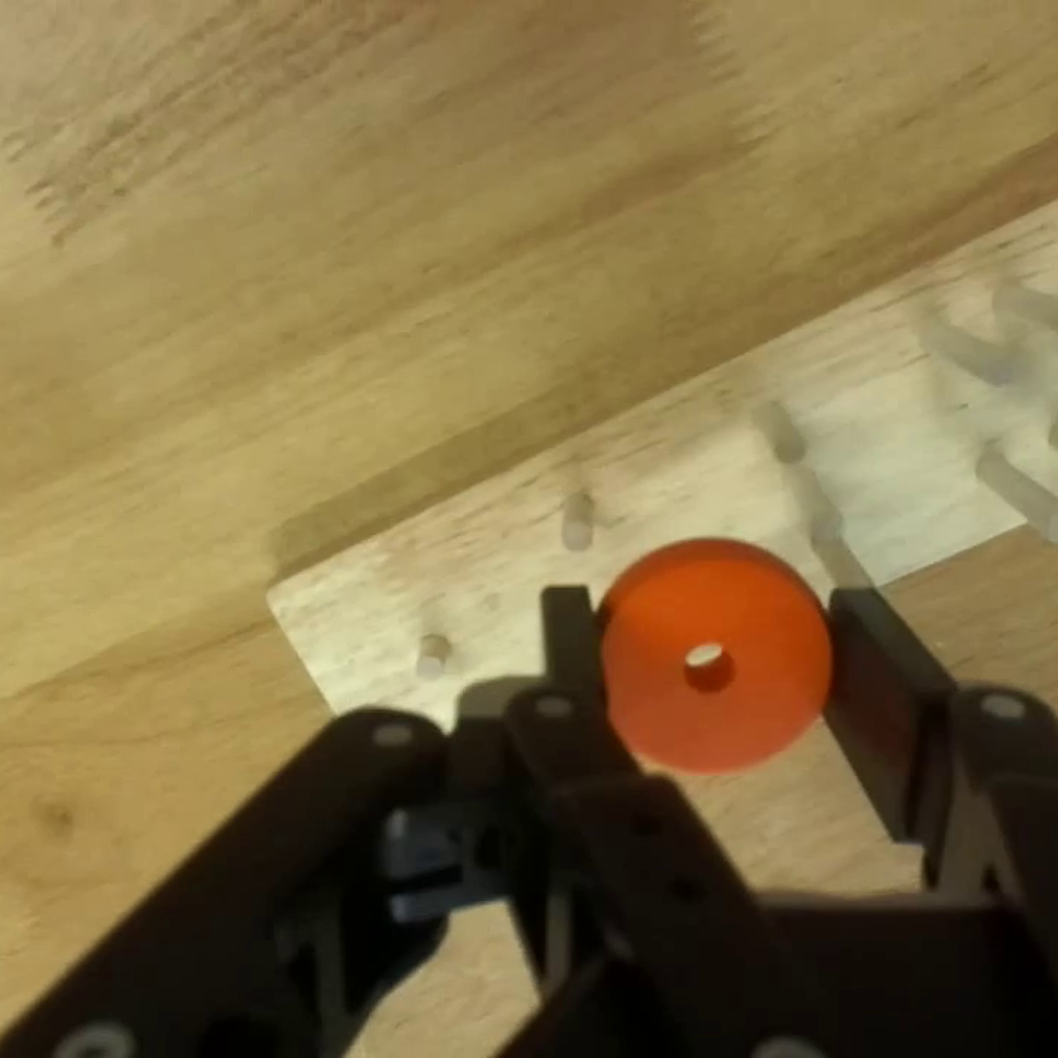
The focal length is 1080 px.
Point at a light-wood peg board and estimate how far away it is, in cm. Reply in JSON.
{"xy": [676, 472], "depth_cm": 21.9}
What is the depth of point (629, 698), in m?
0.163
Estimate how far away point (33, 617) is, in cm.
24.3
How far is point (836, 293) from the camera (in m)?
0.208
